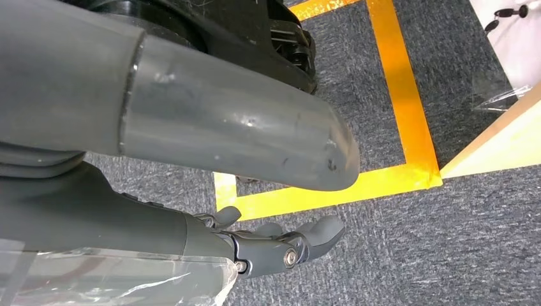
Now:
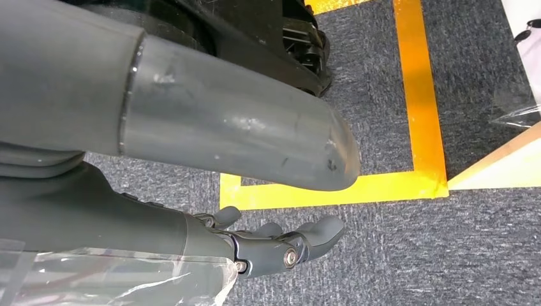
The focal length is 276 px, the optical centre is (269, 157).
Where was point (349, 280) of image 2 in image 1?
[355, 280]
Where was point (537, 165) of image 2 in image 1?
[523, 143]
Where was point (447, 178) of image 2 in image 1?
[439, 168]
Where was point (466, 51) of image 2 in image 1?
[441, 45]
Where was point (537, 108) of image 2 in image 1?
[514, 92]
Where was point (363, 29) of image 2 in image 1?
[341, 32]
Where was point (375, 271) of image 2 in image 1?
[380, 267]
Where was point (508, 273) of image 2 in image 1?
[509, 253]
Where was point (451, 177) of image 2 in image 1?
[442, 166]
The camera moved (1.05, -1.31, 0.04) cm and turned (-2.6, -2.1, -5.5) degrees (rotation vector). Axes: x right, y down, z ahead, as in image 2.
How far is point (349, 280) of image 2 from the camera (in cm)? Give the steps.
Same point in image 1: (355, 280)
Lens distortion: small
Corrected for the turn = (355, 280) rotated by (2.6, 2.1, 5.5) degrees = (353, 275)
Disparity in y = 275 − 280 = -5 px, too small to triangulate
Depth by eye ≈ 63.9 cm
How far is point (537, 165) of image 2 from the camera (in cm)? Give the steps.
Same point in image 1: (523, 143)
Lens distortion: small
Corrected for the turn = (523, 143) rotated by (2.6, 2.1, 5.5) degrees = (543, 156)
Disparity in y = 156 − 165 = -9 px, too small to triangulate
Depth by eye ≈ 38.2 cm
